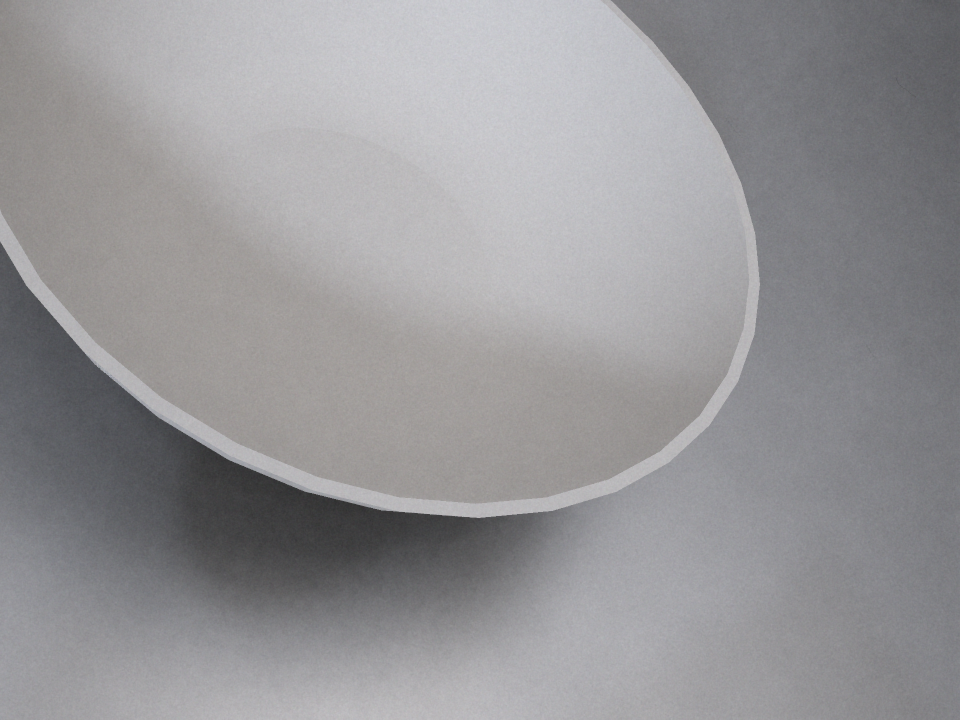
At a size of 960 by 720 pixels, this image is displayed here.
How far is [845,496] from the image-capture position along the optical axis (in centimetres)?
35.8

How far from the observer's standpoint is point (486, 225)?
0.35 meters

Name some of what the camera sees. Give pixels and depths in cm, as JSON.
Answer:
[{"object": "bowl", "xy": [383, 237], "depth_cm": 33.8}]

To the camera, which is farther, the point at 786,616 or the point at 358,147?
the point at 358,147

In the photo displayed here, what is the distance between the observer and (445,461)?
294 millimetres

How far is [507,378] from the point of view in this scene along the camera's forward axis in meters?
0.33

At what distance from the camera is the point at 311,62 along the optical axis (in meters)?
0.35

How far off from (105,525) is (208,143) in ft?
0.35

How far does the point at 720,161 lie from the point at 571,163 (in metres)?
0.04

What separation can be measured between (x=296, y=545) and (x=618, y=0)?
0.790 ft

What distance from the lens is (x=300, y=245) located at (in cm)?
32.5

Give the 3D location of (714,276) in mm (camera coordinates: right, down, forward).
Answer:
(59, -21, 327)

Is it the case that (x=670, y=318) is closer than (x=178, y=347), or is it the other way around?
(x=178, y=347)

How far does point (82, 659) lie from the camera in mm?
254

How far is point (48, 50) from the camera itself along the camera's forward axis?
295 mm

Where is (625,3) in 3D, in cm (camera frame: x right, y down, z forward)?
(4.9, -12.0, 44.2)

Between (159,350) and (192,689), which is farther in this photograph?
(159,350)

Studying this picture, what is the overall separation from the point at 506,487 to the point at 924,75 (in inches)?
11.80
